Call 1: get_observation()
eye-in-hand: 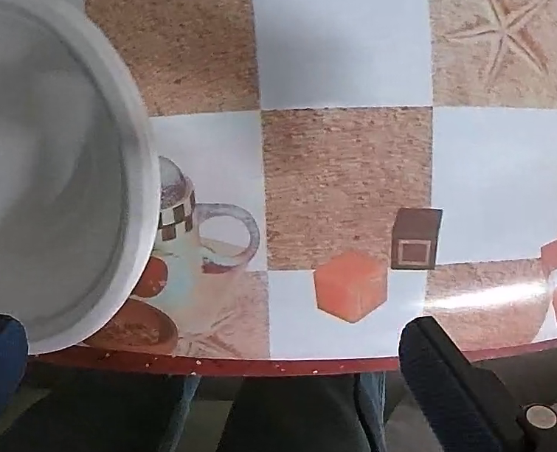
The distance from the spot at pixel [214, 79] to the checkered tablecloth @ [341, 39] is 1.9 inches.
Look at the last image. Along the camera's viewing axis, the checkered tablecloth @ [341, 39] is 5.8 inches out.
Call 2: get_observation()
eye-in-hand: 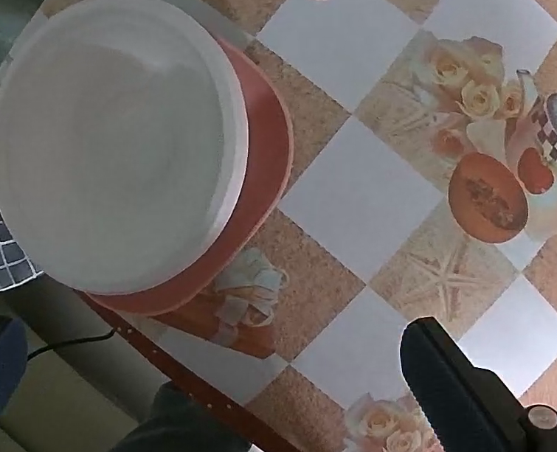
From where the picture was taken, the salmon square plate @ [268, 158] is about 8.1 inches away.
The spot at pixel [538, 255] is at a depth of 8.9 inches.
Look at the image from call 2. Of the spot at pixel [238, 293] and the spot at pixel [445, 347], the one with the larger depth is the spot at pixel [238, 293].
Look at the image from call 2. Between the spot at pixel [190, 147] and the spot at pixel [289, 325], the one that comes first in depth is the spot at pixel [190, 147].
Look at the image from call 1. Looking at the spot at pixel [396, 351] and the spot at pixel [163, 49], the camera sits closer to the spot at pixel [163, 49].
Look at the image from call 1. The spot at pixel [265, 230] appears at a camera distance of 6.7 inches.
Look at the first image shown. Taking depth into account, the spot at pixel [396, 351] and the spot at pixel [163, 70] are 5.9 inches apart.
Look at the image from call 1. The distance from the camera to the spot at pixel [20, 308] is 5.7 inches.
